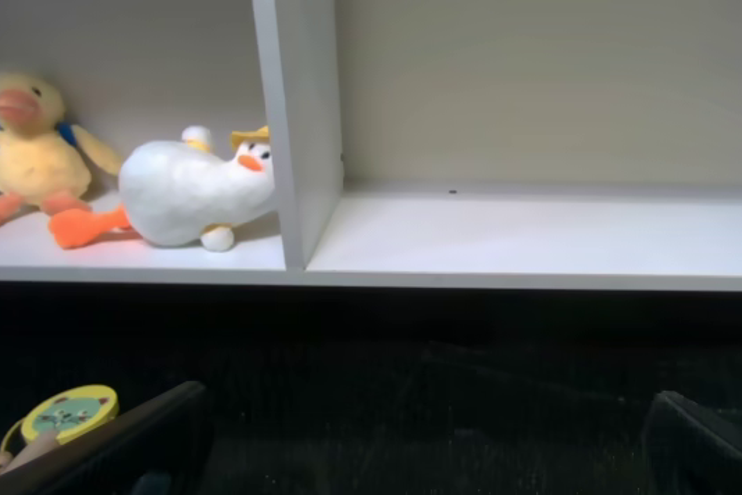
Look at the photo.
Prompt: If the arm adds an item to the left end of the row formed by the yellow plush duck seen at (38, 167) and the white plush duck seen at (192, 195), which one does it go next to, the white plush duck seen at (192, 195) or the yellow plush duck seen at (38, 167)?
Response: the yellow plush duck

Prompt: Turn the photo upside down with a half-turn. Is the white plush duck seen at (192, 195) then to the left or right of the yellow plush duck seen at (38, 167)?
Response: left

